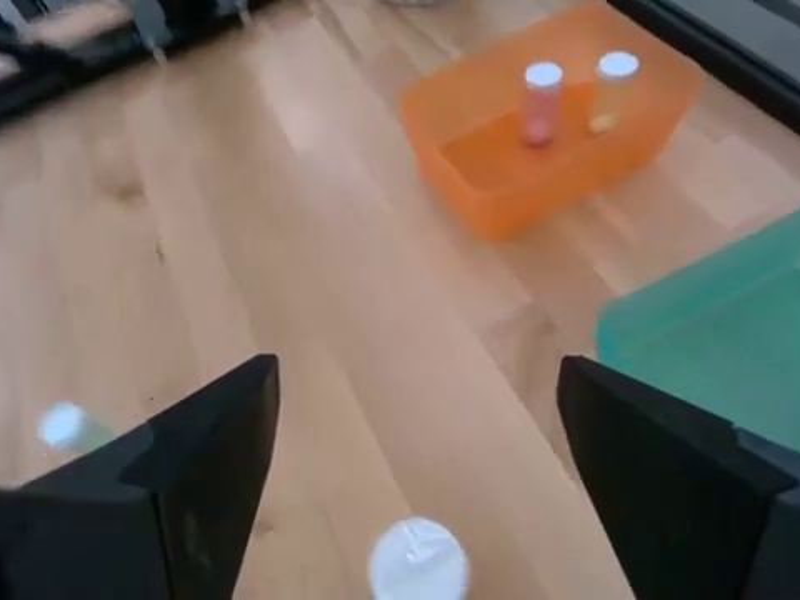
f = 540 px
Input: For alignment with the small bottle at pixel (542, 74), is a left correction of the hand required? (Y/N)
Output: N.
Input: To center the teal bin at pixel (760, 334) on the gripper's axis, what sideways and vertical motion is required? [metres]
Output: Right 0.237 meters, down 0.084 meters.
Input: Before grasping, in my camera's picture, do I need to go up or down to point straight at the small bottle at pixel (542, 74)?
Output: Up.
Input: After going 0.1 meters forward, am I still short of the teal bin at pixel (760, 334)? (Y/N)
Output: Y.
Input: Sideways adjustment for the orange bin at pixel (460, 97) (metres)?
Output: Right 0.068 meters.
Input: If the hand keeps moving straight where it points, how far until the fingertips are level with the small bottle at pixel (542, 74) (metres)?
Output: 0.341 meters.
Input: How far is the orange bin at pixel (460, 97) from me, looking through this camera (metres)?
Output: 0.448 meters.
